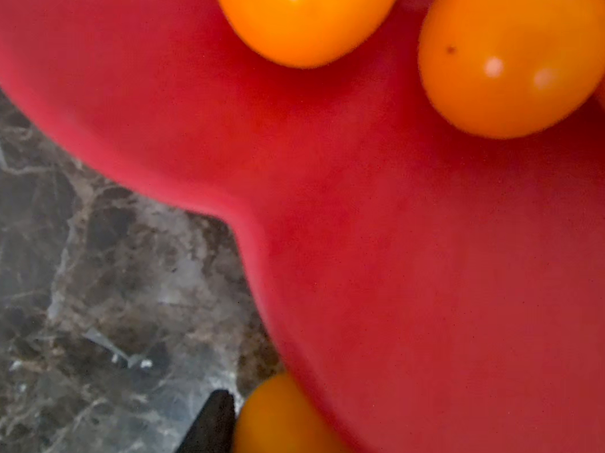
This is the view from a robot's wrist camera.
Q: In your own frame, how far and which ways do you need to move to touch the red bowl at (558, 314) in millimeters? No need to be exact.
A: right: 43mm, up: 40mm, back: 12mm
Q: Which way should you move, and how far in each direction, so you point directly at the small bright orange oval fruit at (516, 38) in millimeters? No need to be exact.
A: right: 35mm, up: 80mm
Q: Let me know the depth of the small bright orange oval fruit at (516, 38). Use millimeters. No need to be exact.
A: ~65mm
